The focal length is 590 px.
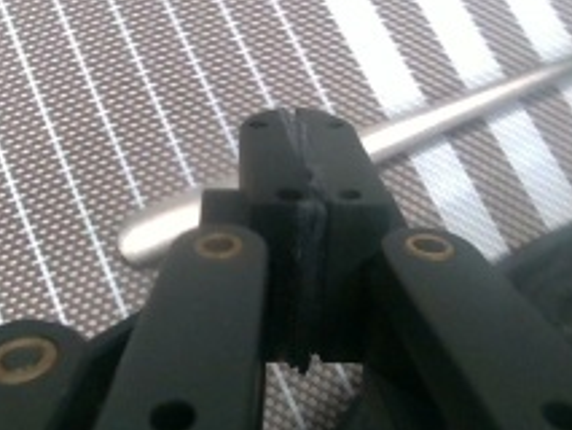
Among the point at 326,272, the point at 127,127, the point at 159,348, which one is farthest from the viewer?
the point at 127,127

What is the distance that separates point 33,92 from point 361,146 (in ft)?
0.27

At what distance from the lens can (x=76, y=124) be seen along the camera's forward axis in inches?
5.30

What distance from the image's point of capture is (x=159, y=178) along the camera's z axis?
134 mm

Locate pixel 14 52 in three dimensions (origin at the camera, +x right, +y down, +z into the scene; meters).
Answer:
(-0.066, -0.039, 0.138)

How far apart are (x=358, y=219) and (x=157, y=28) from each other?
0.283ft

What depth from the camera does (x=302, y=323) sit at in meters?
0.09

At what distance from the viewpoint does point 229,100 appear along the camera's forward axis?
0.462 ft

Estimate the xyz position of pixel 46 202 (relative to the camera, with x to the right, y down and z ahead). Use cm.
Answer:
(-5.4, -0.3, 12.9)

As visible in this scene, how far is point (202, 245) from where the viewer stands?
3.19 inches

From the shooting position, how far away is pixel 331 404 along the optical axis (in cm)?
12.1

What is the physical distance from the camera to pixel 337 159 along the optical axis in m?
0.10

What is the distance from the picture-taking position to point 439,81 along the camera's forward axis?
0.486 feet

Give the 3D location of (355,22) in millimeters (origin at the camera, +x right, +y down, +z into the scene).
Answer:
(18, -49, 150)

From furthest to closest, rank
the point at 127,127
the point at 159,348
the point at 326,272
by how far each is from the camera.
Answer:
the point at 127,127
the point at 326,272
the point at 159,348

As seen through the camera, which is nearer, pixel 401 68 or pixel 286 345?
pixel 286 345

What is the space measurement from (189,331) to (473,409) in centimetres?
3.0

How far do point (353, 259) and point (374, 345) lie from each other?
0.01m

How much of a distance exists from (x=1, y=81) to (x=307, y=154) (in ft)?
0.27

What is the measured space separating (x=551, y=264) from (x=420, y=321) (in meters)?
0.06

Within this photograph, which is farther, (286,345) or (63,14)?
(63,14)

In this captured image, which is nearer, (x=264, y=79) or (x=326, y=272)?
(x=326, y=272)

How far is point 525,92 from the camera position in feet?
0.49
